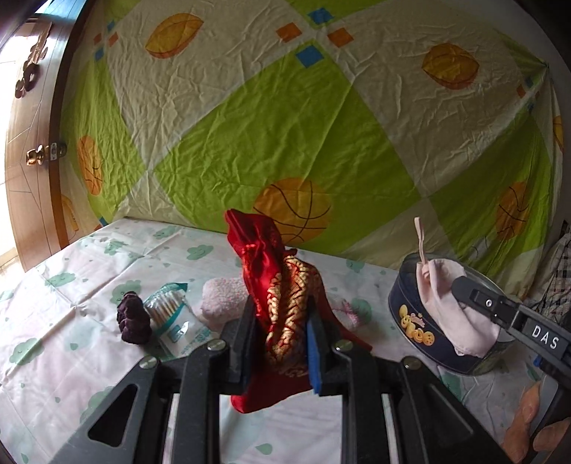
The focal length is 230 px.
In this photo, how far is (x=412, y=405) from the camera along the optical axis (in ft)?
0.146

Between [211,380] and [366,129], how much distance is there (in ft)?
1.283

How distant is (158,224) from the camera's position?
0.484 meters

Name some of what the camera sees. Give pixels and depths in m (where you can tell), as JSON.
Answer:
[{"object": "wooden door", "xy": [31, 141]}, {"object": "cloud-print bed sheet", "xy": [83, 289]}, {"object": "round blue tin", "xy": [409, 319], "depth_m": 0.262}, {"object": "dark purple scrunchie", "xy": [133, 319], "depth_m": 0.184}, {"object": "fluffy pink sock", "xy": [222, 300], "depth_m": 0.239}, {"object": "pink pouch", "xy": [446, 304], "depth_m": 0.133}]

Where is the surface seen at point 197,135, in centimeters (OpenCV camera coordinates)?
(-16.4, -18.3, 37.6)

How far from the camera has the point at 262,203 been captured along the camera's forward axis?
41.5 cm

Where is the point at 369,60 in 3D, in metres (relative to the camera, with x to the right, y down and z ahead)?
(0.147, -0.299, 0.290)

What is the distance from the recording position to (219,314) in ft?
0.759

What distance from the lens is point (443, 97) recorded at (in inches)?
11.36

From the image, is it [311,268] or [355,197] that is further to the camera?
[355,197]

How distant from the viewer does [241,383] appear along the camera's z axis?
2.52 inches

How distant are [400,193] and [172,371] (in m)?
0.420

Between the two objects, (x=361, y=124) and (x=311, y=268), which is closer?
(x=311, y=268)

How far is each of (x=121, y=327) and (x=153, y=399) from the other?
208 mm

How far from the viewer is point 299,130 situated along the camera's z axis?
13.95 inches

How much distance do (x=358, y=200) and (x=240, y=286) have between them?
256 millimetres

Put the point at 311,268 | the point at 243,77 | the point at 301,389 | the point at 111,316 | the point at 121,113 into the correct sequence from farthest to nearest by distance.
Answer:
the point at 121,113 → the point at 243,77 → the point at 111,316 → the point at 311,268 → the point at 301,389

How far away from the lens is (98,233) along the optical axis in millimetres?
394
